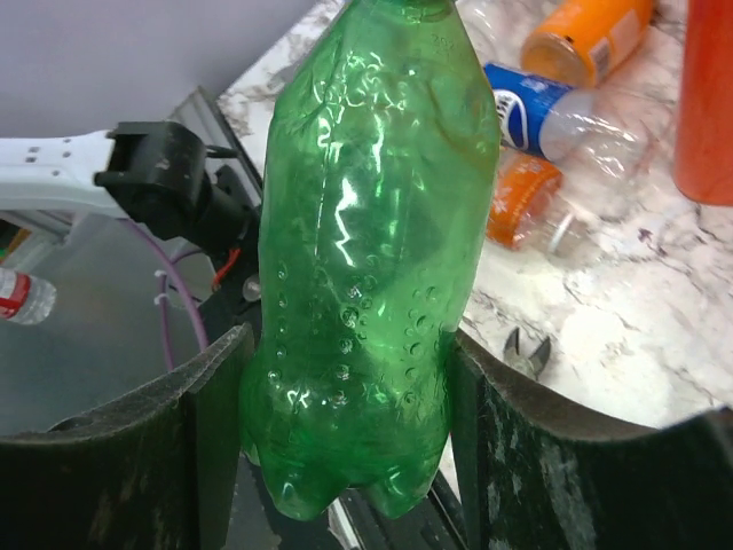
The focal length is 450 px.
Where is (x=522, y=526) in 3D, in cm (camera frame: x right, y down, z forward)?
(2.5, 4.1, 7.3)

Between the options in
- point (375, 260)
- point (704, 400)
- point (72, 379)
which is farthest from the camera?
point (72, 379)

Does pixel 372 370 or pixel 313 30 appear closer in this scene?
pixel 372 370

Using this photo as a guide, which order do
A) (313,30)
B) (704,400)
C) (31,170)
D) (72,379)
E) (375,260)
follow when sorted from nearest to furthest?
(375,260) < (704,400) < (31,170) < (72,379) < (313,30)

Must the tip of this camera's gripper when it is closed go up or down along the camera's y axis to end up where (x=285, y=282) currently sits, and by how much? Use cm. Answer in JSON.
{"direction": "up", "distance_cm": 1.8}

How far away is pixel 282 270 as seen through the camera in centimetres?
11.5

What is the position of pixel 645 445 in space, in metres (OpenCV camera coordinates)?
(0.027, 0.016, 0.043)

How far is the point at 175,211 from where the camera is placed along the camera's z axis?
38.8cm

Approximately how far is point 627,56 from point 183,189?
0.37m

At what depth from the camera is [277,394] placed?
4.57 inches

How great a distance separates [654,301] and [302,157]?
27.0cm

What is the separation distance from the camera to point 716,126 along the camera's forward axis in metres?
0.23

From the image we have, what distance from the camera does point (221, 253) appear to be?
0.47 metres

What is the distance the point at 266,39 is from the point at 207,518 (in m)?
0.69

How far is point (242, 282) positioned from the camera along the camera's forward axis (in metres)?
0.45

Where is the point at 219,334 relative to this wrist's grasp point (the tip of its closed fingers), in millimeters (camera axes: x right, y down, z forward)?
(-146, 36, 301)

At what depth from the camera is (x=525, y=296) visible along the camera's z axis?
32.5cm

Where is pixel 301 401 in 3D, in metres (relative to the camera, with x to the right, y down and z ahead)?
(-0.017, 0.031, 0.114)

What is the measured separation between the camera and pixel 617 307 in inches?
11.57

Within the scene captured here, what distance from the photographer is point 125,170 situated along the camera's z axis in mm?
368

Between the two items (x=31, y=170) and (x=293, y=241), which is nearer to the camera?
(x=293, y=241)

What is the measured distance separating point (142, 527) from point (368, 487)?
0.210ft

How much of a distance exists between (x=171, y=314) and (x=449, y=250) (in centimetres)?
45.0

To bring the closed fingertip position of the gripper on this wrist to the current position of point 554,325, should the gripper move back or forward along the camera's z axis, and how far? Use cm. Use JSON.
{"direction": "forward", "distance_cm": 15.9}

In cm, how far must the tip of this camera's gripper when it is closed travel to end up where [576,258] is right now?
23.0

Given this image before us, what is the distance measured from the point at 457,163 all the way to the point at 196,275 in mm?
450
